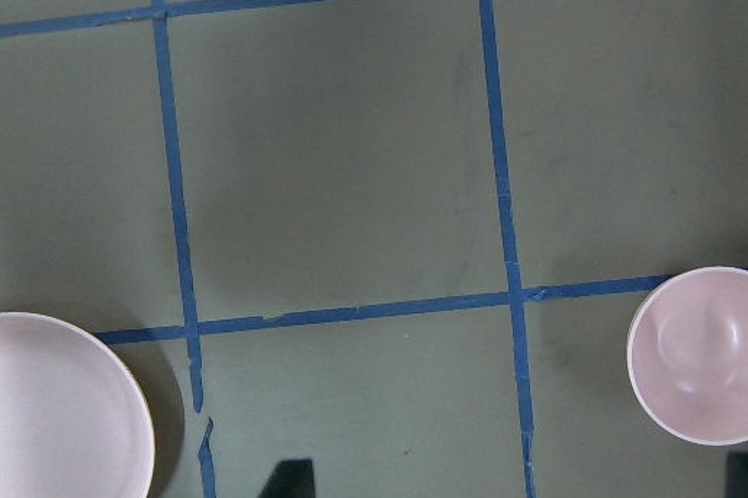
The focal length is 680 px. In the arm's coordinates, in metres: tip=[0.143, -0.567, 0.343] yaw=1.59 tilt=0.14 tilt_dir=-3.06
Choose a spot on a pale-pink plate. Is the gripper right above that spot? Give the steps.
Pale-pink plate: at (716, 336)
Going straight down, the gripper lands at: (492, 321)
Offset right in the picture ≈ 0.165 m
Offset up in the picture ≈ -0.014 m
Picture right, in the arm's axes = (cos(yaw), sin(yaw)) = (cos(1.59), sin(1.59)) = (-0.019, 1.000)
Picture up, in the arm's axes = (-sin(yaw), cos(yaw)) = (-1.000, -0.019)
Move = offset right · picture right + offset up · picture up = 0.165 · (-0.019, 1.000) + (-0.014) · (-1.000, -0.019) = (0.011, 0.165) m
New position = tip + move = (0.143, -0.567) + (0.011, 0.165) = (0.154, -0.402) m
Distance to move = √(0.011² + 0.165²) = 0.165 m
Lined up (within 0.02 m)? 0.165 ≥ 0.02, so no
